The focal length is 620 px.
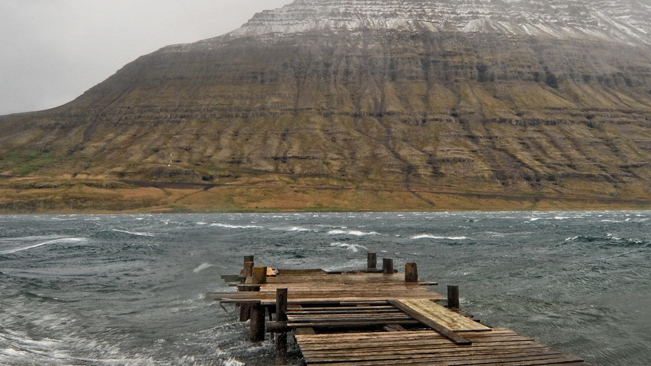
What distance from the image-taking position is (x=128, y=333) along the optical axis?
50.7 feet

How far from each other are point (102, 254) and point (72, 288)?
14.8 metres

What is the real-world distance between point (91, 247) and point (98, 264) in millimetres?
12130

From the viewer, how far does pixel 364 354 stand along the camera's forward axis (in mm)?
9284

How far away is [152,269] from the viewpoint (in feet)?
98.8

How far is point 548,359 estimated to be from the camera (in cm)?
865

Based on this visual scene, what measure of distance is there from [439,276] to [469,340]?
1628 cm

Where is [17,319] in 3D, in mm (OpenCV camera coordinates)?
(-8430, 3849, 17477)

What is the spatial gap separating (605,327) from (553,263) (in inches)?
608

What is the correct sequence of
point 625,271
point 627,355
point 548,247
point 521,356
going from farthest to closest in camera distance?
point 548,247, point 625,271, point 627,355, point 521,356

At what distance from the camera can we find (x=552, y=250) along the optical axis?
3711 cm

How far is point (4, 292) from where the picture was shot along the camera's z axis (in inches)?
890

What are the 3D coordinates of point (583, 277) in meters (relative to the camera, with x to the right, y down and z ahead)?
(10.54, 3.94, 24.63)

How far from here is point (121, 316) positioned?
1788 centimetres

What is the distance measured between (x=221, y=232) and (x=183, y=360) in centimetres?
4718

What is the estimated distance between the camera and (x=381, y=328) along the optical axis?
12.4 meters

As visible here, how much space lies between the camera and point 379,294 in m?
15.3

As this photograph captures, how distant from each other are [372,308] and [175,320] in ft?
20.5

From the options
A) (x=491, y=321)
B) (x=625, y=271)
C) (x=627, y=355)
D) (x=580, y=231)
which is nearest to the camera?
(x=627, y=355)

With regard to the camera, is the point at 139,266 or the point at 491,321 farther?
the point at 139,266

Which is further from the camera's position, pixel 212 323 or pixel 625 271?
pixel 625 271

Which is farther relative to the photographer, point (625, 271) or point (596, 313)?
point (625, 271)

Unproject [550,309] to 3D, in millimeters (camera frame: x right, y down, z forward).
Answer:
(6617, 3773, 17693)
